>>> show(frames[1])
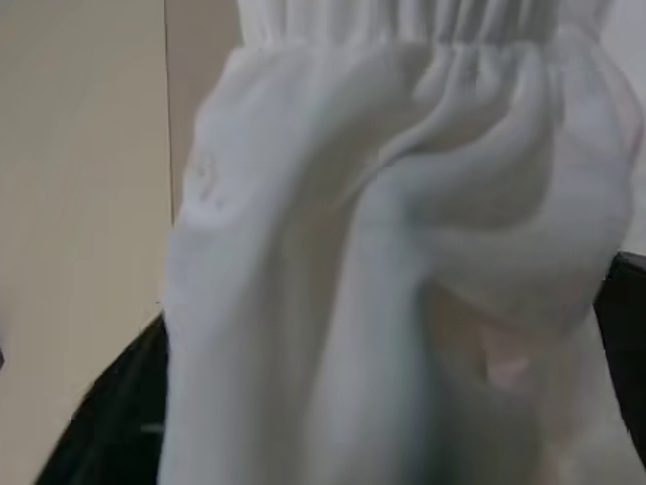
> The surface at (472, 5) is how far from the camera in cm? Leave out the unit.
7.4
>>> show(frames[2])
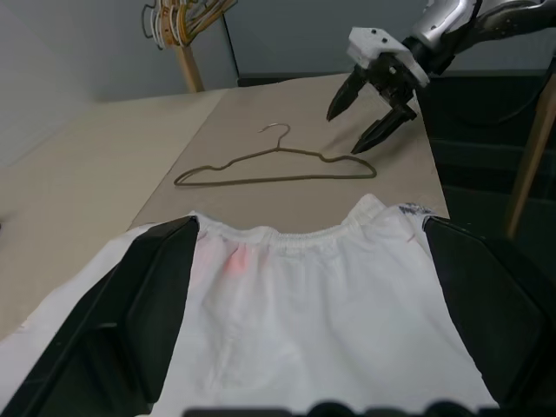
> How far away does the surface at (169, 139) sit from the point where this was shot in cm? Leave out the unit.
61.3
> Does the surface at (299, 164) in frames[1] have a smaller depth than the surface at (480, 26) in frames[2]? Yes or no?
Yes
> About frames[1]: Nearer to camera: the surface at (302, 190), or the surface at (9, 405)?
surface at (302, 190)
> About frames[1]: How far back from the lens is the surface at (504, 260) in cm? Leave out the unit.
7.2
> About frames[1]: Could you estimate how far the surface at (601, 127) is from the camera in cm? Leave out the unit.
8.5
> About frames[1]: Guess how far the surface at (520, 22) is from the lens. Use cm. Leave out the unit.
7.7
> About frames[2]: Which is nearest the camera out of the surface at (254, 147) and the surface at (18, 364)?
surface at (18, 364)
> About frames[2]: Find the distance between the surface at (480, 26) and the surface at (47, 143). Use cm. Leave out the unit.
79.8
